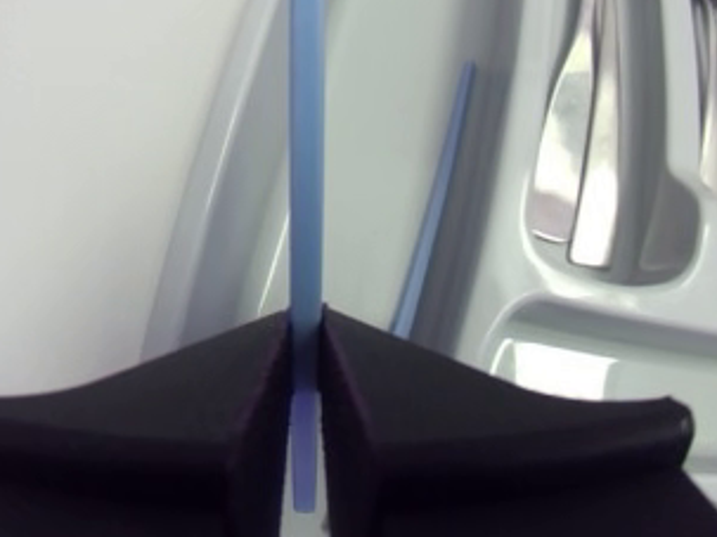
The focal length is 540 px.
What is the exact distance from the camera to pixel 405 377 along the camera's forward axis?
6.8 cm

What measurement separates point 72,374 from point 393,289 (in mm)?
126

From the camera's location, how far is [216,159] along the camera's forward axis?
0.472 feet

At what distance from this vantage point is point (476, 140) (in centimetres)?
18.1

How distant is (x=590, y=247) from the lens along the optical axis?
0.584 feet

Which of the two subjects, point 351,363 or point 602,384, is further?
point 602,384

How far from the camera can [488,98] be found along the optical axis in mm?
178

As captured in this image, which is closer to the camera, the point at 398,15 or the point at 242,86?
the point at 242,86

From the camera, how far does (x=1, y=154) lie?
201 mm

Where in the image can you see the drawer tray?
[382,20]

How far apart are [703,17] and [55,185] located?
294 mm

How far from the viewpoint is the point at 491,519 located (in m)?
0.04

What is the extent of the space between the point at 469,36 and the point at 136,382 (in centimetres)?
18.5

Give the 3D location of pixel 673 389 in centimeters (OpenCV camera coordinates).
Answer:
(10.9, 4.6, 16.2)

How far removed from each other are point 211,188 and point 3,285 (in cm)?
12.3

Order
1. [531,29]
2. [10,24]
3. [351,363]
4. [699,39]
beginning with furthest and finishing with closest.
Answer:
1. [10,24]
2. [699,39]
3. [531,29]
4. [351,363]

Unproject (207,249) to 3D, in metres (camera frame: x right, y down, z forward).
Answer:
(-0.042, -0.005, 0.147)

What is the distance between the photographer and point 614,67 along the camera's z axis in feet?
0.61

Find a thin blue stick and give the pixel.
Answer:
[304, 65]
